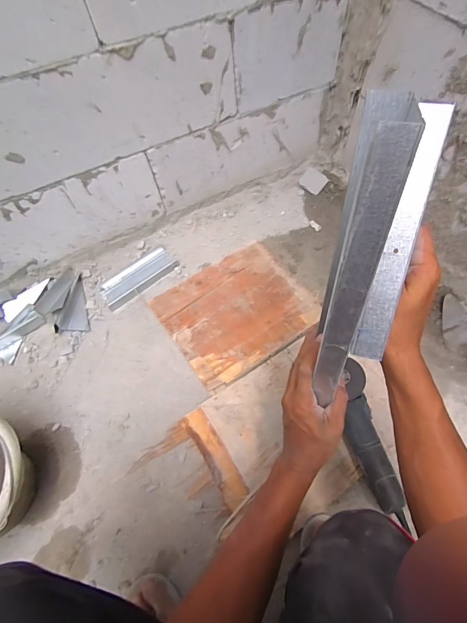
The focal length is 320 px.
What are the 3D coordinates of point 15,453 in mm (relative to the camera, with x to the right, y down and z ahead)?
(-361, 237, 563)

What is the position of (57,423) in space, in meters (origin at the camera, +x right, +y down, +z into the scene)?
(-0.382, 0.249, 0.737)

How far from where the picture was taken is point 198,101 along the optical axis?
75.6 centimetres

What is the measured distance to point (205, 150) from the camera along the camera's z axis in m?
0.855

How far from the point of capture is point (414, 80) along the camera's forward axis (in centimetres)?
67.2

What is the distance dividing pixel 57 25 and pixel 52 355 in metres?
0.652

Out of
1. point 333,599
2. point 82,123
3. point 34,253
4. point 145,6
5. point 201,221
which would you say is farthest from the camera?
point 201,221

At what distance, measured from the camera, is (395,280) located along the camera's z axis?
278 mm

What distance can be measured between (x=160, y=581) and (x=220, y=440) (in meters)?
0.250

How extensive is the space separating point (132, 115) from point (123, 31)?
14.3 cm

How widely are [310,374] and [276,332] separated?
1.323 feet

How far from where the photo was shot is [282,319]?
79.0cm

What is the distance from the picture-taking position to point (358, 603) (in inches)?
8.07

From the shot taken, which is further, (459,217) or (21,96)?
(459,217)

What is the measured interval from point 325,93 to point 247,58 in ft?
0.873

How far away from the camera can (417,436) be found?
0.311m

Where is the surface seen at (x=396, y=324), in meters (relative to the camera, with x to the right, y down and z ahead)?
(0.159, 0.013, 0.303)

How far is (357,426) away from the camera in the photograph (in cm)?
61.6

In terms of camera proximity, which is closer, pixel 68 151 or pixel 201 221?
pixel 68 151

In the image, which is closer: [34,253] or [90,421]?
[90,421]

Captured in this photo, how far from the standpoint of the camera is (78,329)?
33.09 inches

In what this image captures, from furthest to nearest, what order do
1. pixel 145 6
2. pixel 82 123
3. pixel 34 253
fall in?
pixel 34 253 > pixel 82 123 > pixel 145 6

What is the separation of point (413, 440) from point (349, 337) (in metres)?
0.126
